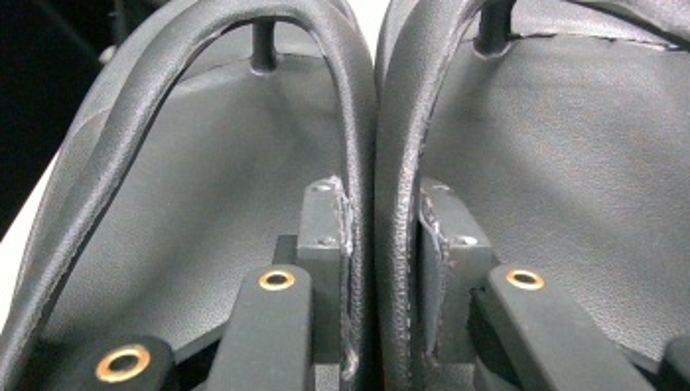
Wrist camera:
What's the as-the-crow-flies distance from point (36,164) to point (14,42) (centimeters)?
32.2 cm
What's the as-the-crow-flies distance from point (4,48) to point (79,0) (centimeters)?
27.0 cm
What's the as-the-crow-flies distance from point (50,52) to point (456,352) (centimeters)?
140.0 cm
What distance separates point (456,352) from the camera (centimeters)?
8.7 cm
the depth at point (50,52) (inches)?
44.8 in
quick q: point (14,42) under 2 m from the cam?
yes
